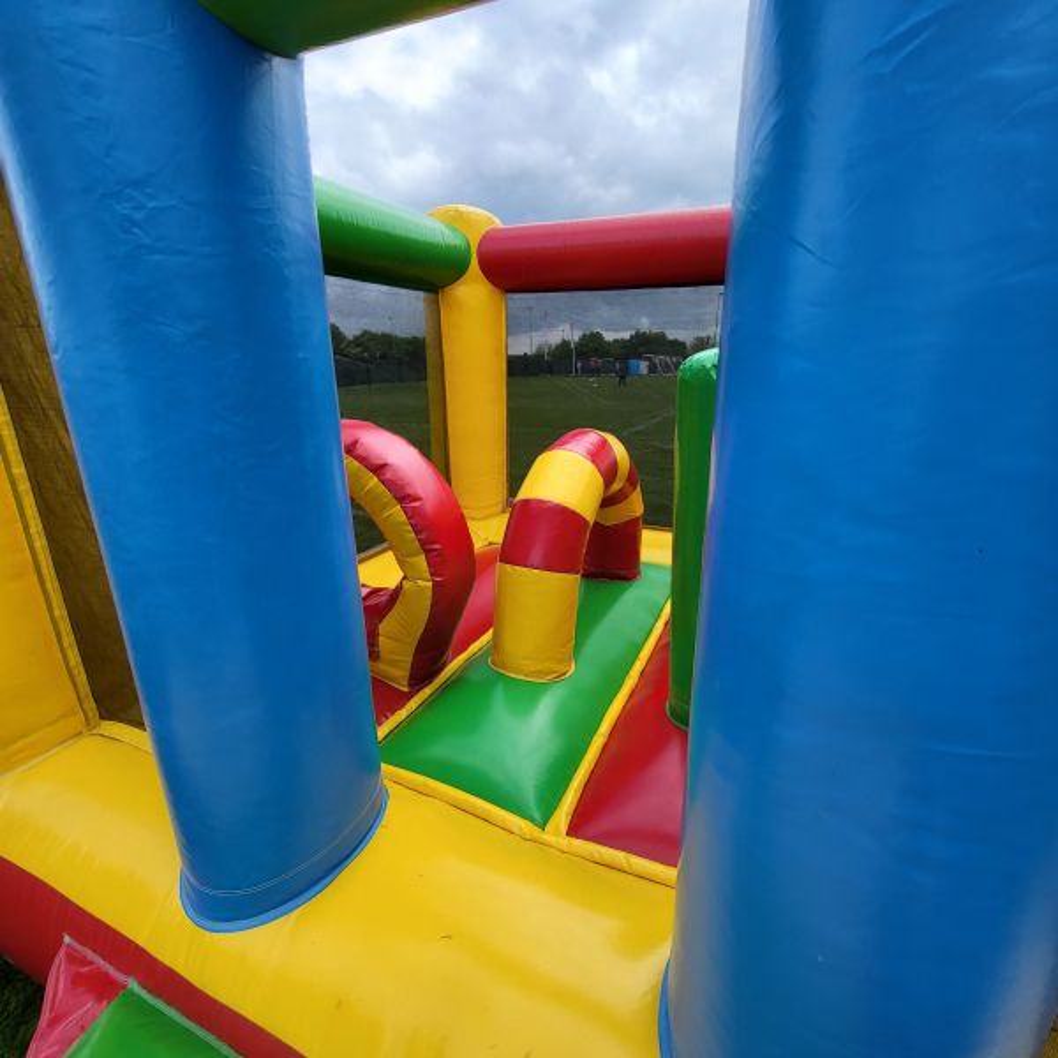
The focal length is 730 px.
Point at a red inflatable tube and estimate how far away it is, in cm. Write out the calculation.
Pixel: (417, 554)
Edges: (388, 431), (427, 681)
Size in pixels = √((427 − 388)² + (681 − 431)²) = 253 px
Actual size ≈ 91.0 cm
Depth = focal length × actual size / size in pixels = 730 × 91.0 / 253 = 262.6 cm
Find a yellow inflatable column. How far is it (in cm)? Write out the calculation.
Pixel: (473, 376)
Edges: (466, 207), (480, 517)
Size in pixels = √((480 − 466)² + (517 − 207)²) = 310 px
Actual size ≈ 187.1 cm
Depth = focal length × actual size / size in pixels = 730 × 187.1 / 310 = 440.6 cm
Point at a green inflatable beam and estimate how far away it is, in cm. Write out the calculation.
Pixel: (690, 519)
Edges: (679, 723), (697, 353)
Size in pixels = √((697 − 679)² + (723 − 353)²) = 370 px
Actual size ≈ 121.3 cm
Depth = focal length × actual size / size in pixels = 730 × 121.3 / 370 = 239.3 cm
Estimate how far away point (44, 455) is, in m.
2.080
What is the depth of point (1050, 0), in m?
0.944
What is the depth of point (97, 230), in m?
1.402
